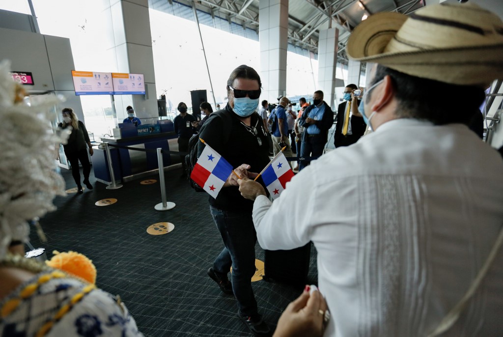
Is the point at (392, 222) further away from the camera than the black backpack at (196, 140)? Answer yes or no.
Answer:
no
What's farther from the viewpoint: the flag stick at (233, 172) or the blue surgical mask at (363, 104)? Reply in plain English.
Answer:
When the flag stick at (233, 172) and the blue surgical mask at (363, 104) are compared by camera distance, the farther is the flag stick.
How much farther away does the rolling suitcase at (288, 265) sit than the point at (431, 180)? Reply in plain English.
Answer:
Subtracting the depth of the point at (431, 180) from that of the rolling suitcase at (288, 265) gives 116.1 centimetres.
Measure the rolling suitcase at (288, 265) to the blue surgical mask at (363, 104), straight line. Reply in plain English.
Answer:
The actual distance between the rolling suitcase at (288, 265) and the blue surgical mask at (363, 104) is close to 123.3 centimetres.
